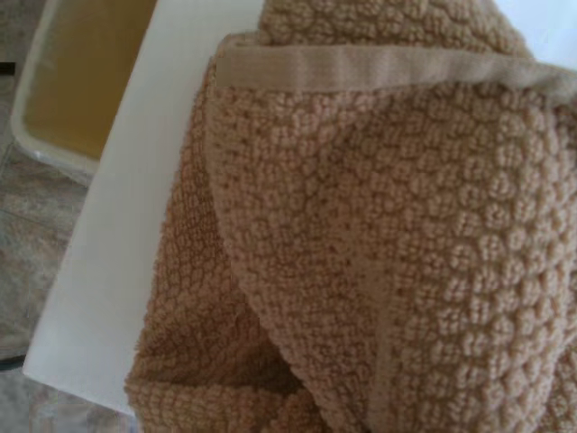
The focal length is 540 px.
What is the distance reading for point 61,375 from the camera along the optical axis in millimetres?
207

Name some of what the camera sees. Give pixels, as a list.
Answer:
- towel (380,243)

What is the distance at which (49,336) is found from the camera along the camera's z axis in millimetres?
208
